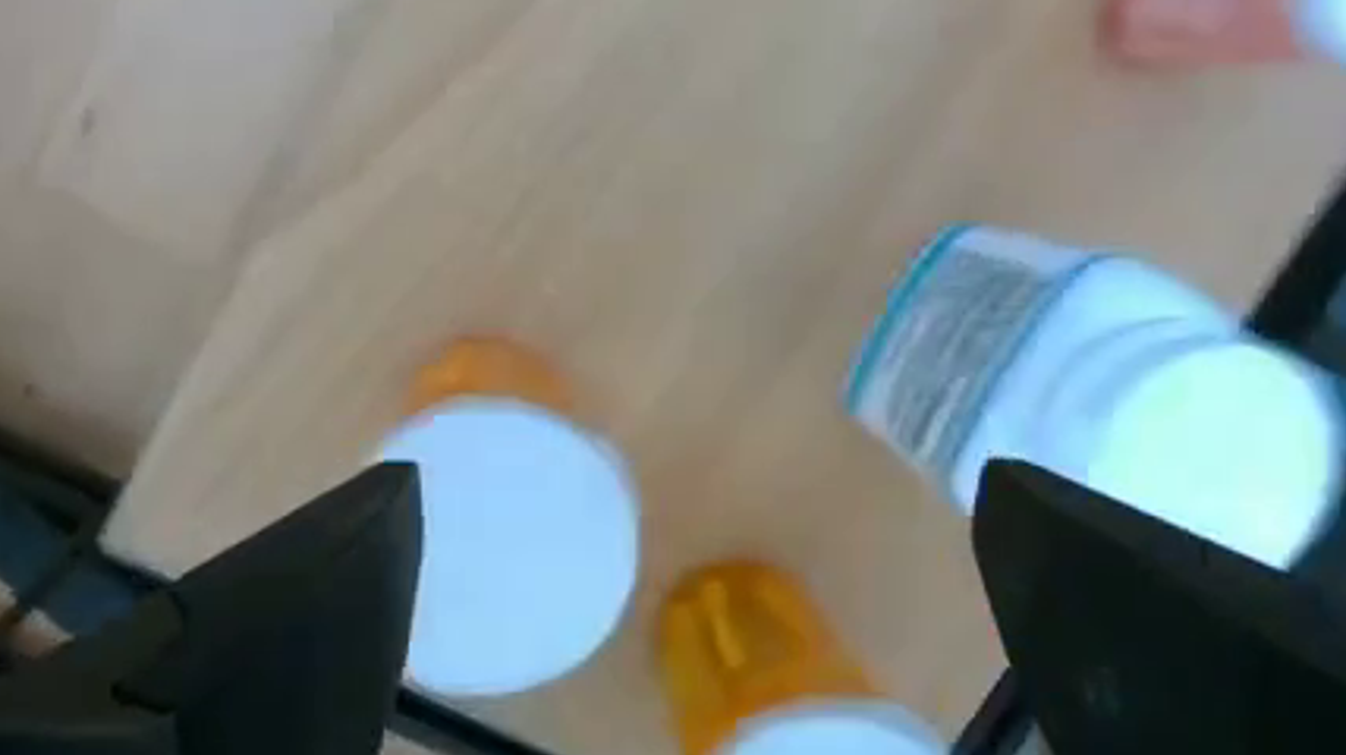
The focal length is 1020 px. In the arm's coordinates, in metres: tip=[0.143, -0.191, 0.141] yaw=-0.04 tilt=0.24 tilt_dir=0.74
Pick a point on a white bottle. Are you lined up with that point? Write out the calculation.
White bottle: at (1089, 394)
Where the gripper would land: (556, 338)
Gap right in the picture: about 0.071 m
Gap up in the picture: about 0.002 m
Picture right, in the arm's axes = (cos(yaw), sin(yaw)) = (cos(-0.04), sin(-0.04)) = (0.999, -0.040)
Picture up, in the arm's axes = (-sin(yaw), cos(yaw)) = (0.040, 0.999)
Move = gap right * picture right + gap up * picture up = 0.071 * (0.999, -0.040) + 0.002 * (0.040, 0.999) = (0.071, -0.001) m
Goal = tip + move = (0.143, -0.191) + (0.071, -0.001) = (0.214, -0.192) m
Length of the move = sqrt(0.071^2 + (-0.001)^2) = 0.071 m
Lined up (within 0.02 m)? 0.071 >= 0.02, so no
